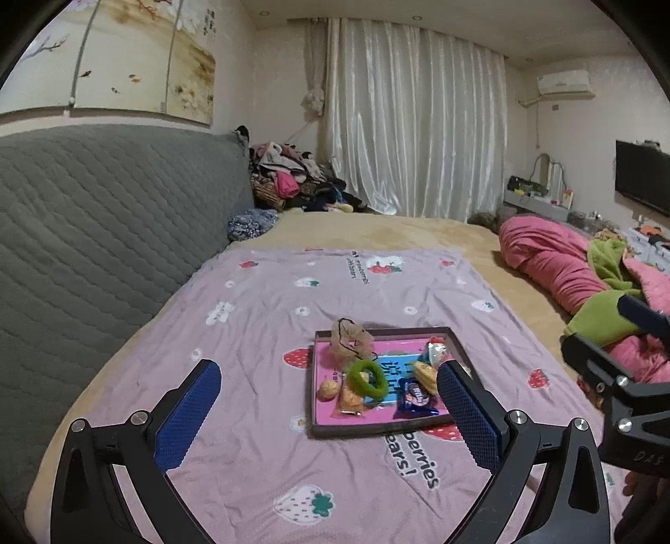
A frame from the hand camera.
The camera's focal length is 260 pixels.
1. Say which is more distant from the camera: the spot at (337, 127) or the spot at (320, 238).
The spot at (337, 127).
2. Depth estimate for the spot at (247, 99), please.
1.95 m.
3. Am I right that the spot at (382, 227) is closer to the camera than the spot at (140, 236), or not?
Nope.
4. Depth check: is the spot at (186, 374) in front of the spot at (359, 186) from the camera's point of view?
Yep.
